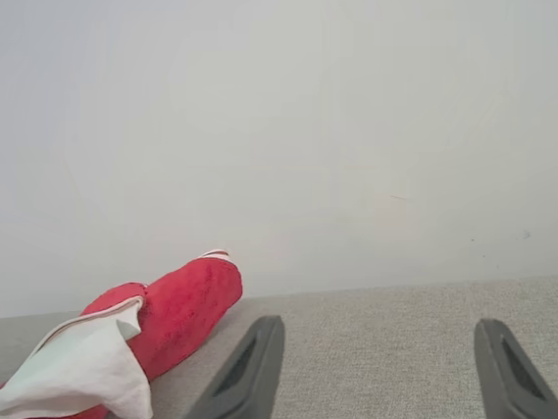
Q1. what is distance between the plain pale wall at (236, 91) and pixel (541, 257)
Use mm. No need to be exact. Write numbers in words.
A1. three hundred ninety-nine millimetres

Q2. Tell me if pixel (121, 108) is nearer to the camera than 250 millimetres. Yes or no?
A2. no

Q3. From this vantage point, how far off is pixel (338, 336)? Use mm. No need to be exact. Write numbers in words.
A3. three hundred thirty-two millimetres

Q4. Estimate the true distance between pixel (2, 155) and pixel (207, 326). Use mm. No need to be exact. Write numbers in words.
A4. four hundred thirty-four millimetres

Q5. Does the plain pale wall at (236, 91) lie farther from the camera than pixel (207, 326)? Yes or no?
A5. yes

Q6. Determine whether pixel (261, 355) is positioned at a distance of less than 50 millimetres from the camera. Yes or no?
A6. no

